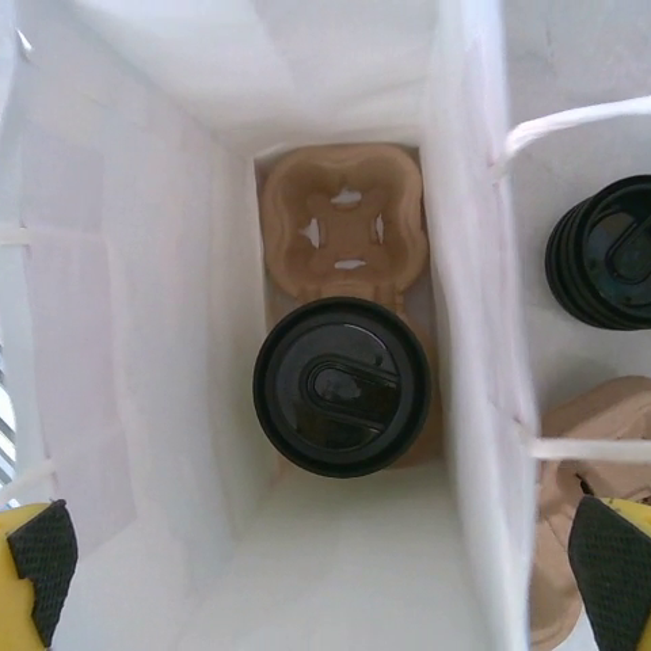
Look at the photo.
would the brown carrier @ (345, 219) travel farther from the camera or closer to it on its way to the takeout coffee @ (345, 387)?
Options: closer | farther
closer
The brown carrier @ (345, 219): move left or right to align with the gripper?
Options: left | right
left
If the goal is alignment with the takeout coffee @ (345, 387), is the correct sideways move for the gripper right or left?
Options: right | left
right
